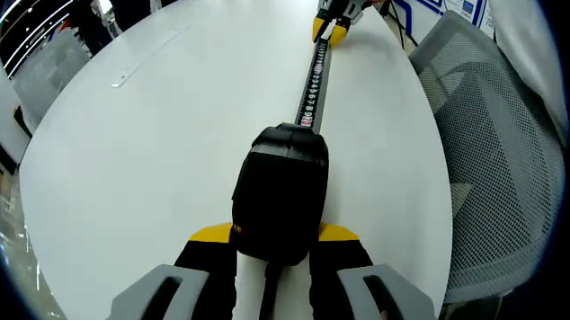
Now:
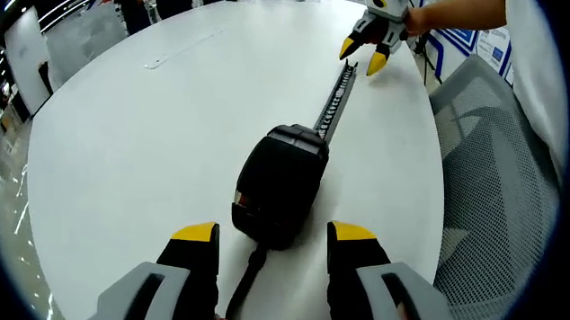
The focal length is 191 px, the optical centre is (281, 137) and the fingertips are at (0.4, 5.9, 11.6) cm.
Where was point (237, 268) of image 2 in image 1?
[252, 272]
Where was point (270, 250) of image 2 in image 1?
[284, 266]
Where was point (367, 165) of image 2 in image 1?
[364, 144]
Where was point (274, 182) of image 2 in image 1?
[273, 204]
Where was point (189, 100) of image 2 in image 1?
[162, 111]
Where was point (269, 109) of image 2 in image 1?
[247, 103]
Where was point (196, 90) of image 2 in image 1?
[168, 98]
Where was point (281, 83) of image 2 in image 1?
[254, 71]
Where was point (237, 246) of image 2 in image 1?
[248, 258]
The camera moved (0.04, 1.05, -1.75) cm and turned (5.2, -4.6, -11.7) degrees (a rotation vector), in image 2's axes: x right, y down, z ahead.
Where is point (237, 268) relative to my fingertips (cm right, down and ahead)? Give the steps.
Same point in image 1: (252, 272)
Lens distortion: too large to triangulate
Depth by eye ≈ 12.5 cm
Right of the camera ≈ -3.5 cm
Down from the camera ≈ 10.6 cm
Offset = (right, down, depth) - fingertips = (-3.5, 10.6, 12.5) - (0.4, 5.9, 11.6) = (-3.9, 4.7, 0.9) cm
Between the fingers? no
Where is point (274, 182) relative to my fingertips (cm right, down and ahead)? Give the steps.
Same point in image 1: (273, 204)
Lens distortion: small
Without the rotation = (273, 204) rotated by (-5.2, 4.6, 11.7) degrees = (273, 222)
Parallax in y = 222 - 182 = 40 px
Pixels from centre = 222 - 137 = 85 px
Depth = (focal length * move down - pixels from centre * move ahead) / parallax = (191 * 1.05 - 85 * (-1.75)) / 40 = (200.55 - (-148.75)) / 40 = 349.3 / 40 = 8.7 cm
Right of the camera = (x - centre x) * depth / focal length = (274 - 281) * 8.7 / 191 = -0.3 cm
Down from the camera = (y - centre y) * depth / focal length = (182 - 137) * 8.7 / 191 = 2.0 cm
Offset = (right, down, depth) - fingertips = (-0.3, 2.0, 8.7) - (0.4, 5.9, 11.6) = (-0.7, -3.9, -2.9) cm
Between the fingers? no
